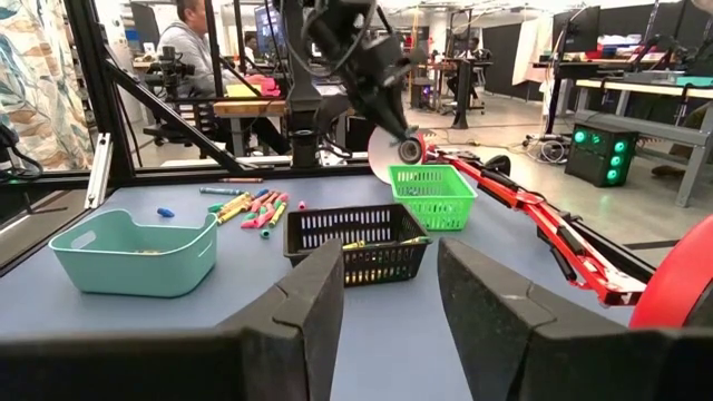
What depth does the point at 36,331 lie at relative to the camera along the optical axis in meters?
0.33

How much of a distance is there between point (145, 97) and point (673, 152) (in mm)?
4242

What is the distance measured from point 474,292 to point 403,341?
262 millimetres

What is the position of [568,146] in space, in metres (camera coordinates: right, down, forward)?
(2.157, -0.561, 3.623)

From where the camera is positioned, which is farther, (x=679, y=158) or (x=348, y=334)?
(x=679, y=158)

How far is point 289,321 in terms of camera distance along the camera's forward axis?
61 mm

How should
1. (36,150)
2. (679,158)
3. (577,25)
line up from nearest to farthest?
1. (36,150)
2. (679,158)
3. (577,25)

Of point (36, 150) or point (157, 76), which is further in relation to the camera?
point (36, 150)

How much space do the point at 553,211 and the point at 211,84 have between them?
2.02 meters

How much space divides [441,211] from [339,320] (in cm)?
42.6

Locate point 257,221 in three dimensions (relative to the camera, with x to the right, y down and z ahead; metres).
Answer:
(-0.145, 0.028, 0.543)

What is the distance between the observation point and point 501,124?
16.102 ft

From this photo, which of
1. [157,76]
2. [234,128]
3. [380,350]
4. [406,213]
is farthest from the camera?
[234,128]

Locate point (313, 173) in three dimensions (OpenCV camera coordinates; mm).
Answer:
(-87, -61, 762)

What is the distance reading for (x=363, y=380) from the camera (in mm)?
281

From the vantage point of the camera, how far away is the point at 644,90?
9.243 feet

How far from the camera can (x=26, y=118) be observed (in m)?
2.69

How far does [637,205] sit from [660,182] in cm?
80.3

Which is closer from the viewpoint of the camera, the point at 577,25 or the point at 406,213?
the point at 406,213

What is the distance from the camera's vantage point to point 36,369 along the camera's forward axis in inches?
1.39

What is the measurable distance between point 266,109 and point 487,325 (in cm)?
193.0

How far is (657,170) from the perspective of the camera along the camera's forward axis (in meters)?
3.48

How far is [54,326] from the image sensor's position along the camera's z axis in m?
0.34
